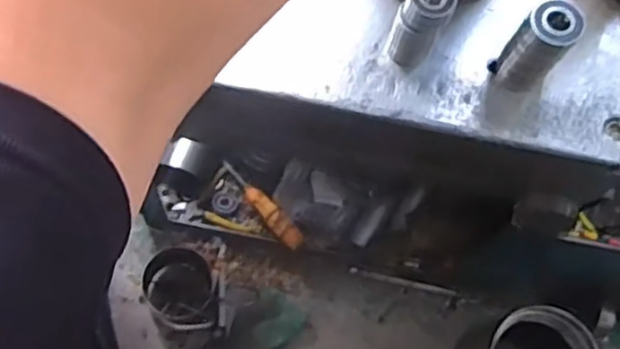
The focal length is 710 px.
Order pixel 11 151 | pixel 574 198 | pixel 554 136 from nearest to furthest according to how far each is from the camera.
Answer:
pixel 11 151 → pixel 554 136 → pixel 574 198

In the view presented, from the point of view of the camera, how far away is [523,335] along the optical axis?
95.0 centimetres

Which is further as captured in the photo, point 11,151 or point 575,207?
point 575,207

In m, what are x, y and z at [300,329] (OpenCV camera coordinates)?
(-0.015, 0.207, 0.929)

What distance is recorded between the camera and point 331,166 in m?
0.957

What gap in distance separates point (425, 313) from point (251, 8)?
0.792 metres

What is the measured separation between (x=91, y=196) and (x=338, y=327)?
782mm

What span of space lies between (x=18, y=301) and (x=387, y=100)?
426mm

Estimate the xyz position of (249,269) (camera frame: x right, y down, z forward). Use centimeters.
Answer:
(-8.5, 13.2, 96.2)

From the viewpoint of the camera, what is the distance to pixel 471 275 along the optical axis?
0.974 metres

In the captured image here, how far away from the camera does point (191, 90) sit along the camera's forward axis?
9.41 inches

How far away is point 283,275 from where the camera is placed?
0.960m

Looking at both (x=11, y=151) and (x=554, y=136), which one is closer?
(x=11, y=151)

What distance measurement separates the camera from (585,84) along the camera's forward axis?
591mm

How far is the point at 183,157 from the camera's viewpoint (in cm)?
95.9

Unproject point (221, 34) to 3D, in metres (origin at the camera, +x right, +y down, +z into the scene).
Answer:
(-0.029, -0.044, 0.225)

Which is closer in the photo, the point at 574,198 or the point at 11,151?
the point at 11,151

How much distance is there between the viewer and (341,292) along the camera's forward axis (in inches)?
37.72

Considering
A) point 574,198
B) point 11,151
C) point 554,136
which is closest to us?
point 11,151

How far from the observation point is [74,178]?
0.186 meters

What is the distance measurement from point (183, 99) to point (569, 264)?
80.7cm

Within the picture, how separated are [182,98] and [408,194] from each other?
737 mm

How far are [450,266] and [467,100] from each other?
44.3cm
